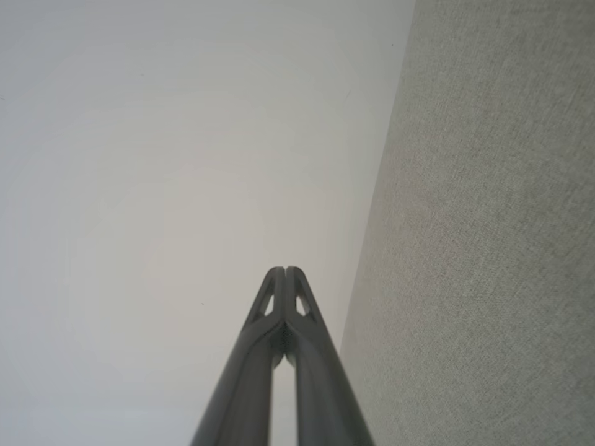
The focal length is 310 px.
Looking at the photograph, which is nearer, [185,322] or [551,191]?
[551,191]

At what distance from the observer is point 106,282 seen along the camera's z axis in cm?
61.9

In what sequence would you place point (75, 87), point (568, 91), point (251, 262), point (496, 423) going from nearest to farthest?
point (568, 91) < point (496, 423) < point (75, 87) < point (251, 262)

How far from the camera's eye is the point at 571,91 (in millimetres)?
132

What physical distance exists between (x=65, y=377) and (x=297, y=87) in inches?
33.48

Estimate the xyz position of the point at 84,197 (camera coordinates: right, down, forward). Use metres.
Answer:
(-0.386, -0.046, 0.538)

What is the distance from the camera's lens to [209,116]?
511 millimetres

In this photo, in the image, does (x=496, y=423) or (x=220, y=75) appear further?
(x=220, y=75)

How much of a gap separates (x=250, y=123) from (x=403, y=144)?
0.302 metres

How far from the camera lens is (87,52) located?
17.49 inches

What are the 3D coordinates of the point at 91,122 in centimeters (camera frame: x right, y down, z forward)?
(-33.9, -16.5, 48.7)

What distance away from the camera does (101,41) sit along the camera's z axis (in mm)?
441

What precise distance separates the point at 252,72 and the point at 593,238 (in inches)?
19.17

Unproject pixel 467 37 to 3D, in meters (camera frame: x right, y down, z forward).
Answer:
(0.112, -0.122, 0.203)

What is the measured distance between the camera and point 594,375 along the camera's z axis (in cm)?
12.4

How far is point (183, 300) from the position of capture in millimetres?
662

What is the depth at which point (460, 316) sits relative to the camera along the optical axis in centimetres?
20.6

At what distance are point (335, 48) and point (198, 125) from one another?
258 millimetres

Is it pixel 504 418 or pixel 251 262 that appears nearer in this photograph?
pixel 504 418

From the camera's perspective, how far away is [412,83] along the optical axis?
0.963ft

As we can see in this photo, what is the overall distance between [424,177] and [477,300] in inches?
4.18

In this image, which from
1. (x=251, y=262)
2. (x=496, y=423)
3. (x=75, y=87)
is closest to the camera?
(x=496, y=423)

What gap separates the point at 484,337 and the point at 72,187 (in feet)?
2.067
